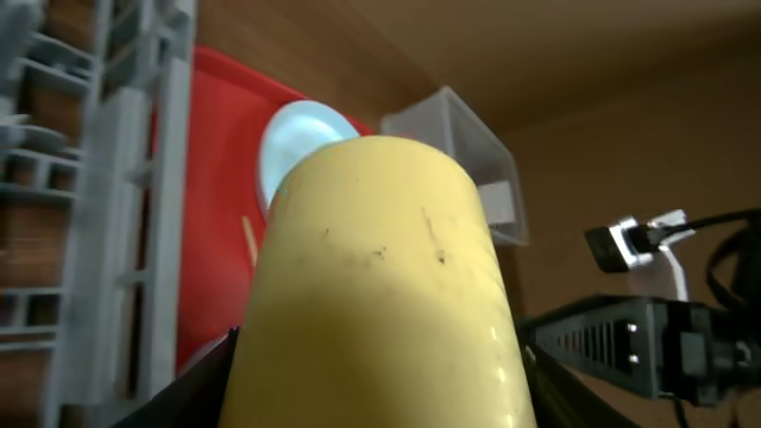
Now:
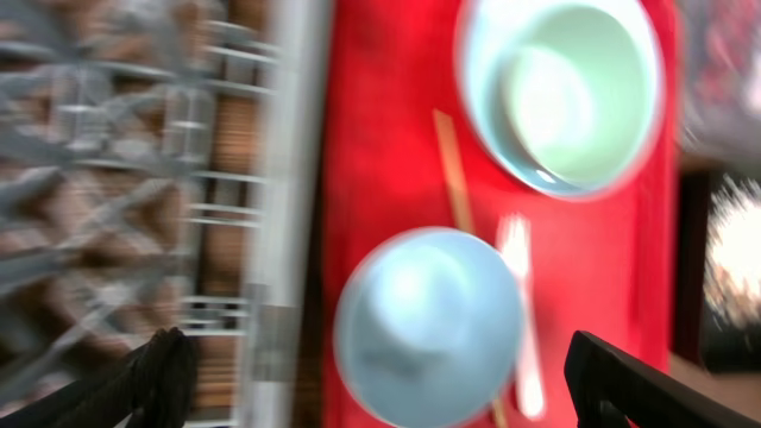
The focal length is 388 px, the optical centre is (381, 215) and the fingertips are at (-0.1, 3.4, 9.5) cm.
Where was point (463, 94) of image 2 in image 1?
[262, 197]
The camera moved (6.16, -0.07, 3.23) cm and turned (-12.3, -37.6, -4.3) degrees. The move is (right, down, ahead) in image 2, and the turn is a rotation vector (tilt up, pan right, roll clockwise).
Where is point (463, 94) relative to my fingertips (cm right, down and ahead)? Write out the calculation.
In image 1: (262, 197)
Lens distortion: small
With the camera's turn undone = (262, 197) rotated by (12.3, 37.6, 4.3) degrees = (533, 108)
Disparity in x = 533 - 463 = 70 px
Pixels from centre = 533 - 381 = 152 px
Depth = (focal length * move right - pixels from centre * move ahead) / disparity = (388 * 6.16 - 152 * 3.23) / 70 = (2390.08 - 490.96) / 70 = 1899.12 / 70 = 27.1 cm
Right of the camera = (x - centre x) * depth / focal length = (463 - 381) * 27.1 / 388 = 5.7 cm
Down from the camera = (y - centre y) * depth / focal length = (94 - 215) * 27.1 / 388 = -8.5 cm
From the fingertips = (right, down, depth) - fingertips = (5.7, -8.5, 27.1) - (-0.1, 3.4, 9.5) = (5.8, -11.9, 17.6) cm
Between the fingers? no
